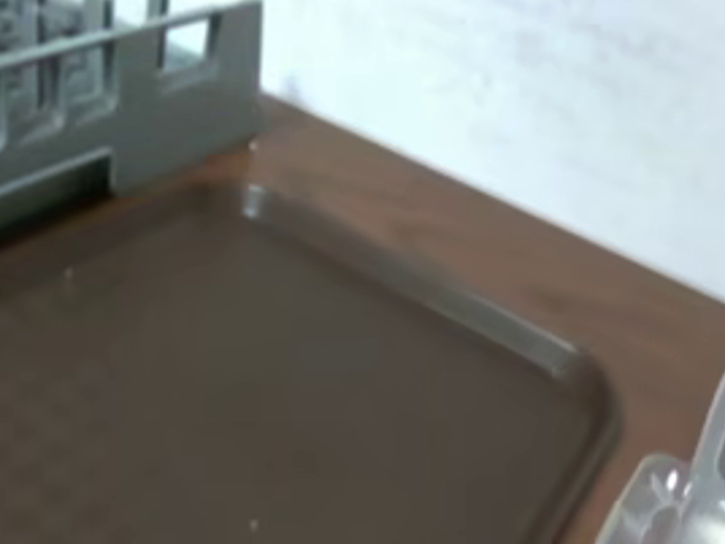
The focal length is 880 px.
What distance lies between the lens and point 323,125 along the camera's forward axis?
0.706 metres

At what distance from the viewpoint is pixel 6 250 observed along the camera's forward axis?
0.473 m

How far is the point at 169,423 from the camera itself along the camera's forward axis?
0.400 meters

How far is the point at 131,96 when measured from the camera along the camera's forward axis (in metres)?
0.531

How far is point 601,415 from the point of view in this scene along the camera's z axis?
18.16 inches

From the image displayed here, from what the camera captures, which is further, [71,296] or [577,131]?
[577,131]

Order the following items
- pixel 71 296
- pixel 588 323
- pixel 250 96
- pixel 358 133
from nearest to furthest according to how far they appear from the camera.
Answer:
pixel 71 296
pixel 588 323
pixel 250 96
pixel 358 133

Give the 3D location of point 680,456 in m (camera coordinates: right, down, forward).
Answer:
(0.171, 0.099, 0.452)

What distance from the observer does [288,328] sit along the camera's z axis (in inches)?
18.67

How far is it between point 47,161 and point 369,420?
0.731ft

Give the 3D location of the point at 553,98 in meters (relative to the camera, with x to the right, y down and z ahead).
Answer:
(0.135, -0.121, 0.616)

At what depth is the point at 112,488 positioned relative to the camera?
36.3cm

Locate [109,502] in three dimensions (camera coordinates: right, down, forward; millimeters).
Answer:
(-100, 92, 358)

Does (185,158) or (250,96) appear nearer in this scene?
(185,158)

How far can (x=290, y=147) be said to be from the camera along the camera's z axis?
2.174 ft

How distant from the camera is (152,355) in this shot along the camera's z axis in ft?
1.432

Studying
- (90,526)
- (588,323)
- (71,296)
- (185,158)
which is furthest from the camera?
(185,158)

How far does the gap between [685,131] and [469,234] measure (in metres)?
0.161

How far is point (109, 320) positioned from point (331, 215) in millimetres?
184

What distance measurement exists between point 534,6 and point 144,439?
1.284 ft

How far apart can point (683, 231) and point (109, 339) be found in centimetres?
39.0

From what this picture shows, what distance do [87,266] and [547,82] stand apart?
1.084 feet
